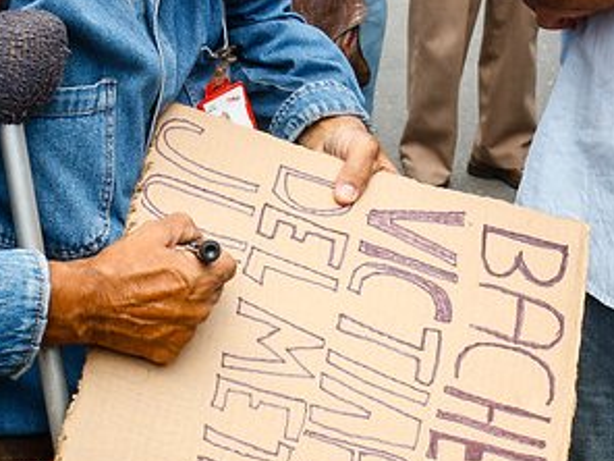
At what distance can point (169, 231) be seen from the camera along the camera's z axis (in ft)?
4.76

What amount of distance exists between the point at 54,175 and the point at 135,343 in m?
0.22

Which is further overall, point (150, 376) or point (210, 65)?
point (210, 65)

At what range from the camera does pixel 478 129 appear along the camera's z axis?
17.5 feet

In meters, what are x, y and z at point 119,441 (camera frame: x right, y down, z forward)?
(-0.21, 0.23, 1.44)

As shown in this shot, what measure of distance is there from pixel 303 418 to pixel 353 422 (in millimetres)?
60

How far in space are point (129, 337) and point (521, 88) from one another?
12.4 feet

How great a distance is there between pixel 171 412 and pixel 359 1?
2.86 metres

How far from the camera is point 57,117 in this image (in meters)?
1.47

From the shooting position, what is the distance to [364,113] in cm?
195

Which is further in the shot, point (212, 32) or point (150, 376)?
point (212, 32)

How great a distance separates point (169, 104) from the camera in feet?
5.38

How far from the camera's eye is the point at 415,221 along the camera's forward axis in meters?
1.68

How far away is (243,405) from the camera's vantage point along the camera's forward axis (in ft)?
4.91

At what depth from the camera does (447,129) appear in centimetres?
491

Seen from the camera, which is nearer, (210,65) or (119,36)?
(119,36)

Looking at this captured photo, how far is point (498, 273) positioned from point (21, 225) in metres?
0.61

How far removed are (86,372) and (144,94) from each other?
34cm

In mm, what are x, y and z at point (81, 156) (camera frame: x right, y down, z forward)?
(-259, -85, 1497)

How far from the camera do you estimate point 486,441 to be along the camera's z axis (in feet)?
5.12

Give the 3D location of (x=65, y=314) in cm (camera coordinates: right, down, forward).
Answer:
(-26, 9, 139)
